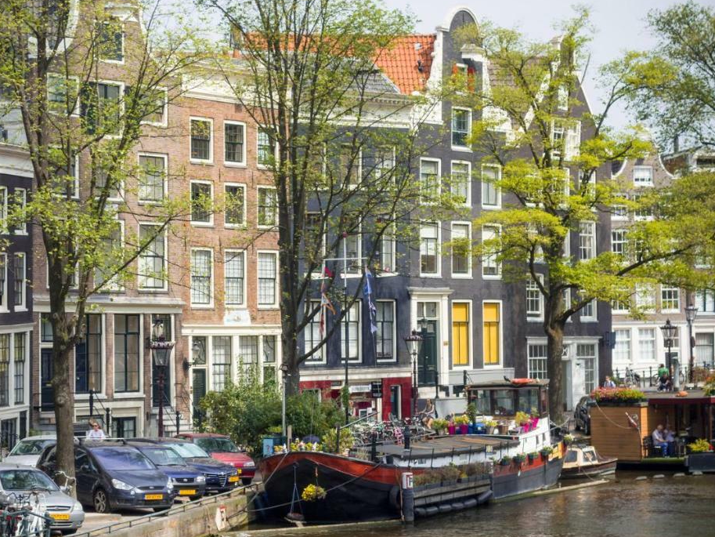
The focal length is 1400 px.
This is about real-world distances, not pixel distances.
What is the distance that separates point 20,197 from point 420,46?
34163 mm

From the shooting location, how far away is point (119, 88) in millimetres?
49612

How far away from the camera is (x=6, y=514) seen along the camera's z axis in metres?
24.2

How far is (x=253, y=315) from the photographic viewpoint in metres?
55.0

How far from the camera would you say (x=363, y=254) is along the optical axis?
57.6m

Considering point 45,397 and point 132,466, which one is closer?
point 132,466

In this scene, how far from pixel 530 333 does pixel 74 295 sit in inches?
974

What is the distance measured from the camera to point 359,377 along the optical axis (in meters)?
57.5

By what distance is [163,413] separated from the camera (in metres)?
50.8

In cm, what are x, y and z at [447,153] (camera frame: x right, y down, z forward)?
(392, -501, 6127)

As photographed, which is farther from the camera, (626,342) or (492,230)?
(626,342)

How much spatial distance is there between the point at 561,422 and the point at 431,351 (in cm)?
973

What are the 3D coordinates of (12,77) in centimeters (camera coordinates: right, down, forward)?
(-711, -394, 2882)

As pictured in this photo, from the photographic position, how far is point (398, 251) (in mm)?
59011

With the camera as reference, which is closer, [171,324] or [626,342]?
[171,324]

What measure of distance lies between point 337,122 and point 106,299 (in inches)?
466

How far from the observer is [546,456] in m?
44.0

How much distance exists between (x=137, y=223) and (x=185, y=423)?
828 centimetres

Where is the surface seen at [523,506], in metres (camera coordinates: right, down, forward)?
(4.75, 6.82, 40.35)

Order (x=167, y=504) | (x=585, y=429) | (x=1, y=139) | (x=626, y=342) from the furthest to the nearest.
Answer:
(x=626, y=342) > (x=585, y=429) > (x=1, y=139) > (x=167, y=504)

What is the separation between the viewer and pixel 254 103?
163 feet

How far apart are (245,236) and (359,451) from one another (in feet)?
62.4

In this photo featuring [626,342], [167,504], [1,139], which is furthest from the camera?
[626,342]
